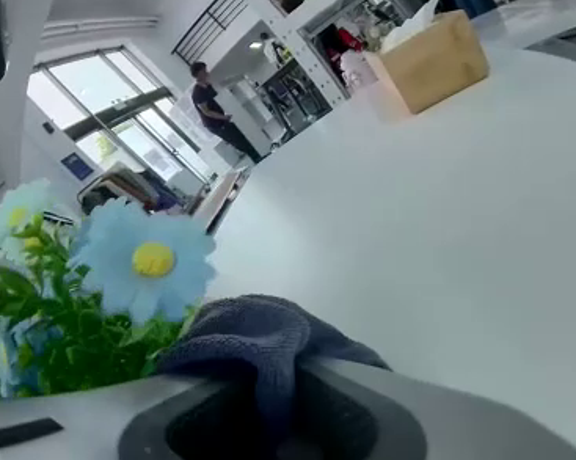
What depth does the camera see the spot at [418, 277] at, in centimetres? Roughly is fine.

~13 cm

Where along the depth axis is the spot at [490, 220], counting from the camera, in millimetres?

~118 mm

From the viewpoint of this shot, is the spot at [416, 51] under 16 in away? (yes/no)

yes

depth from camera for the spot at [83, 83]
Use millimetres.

~3270 mm

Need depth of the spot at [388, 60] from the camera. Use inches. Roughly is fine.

~9 in

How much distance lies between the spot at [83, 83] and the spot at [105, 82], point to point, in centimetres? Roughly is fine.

~48 cm

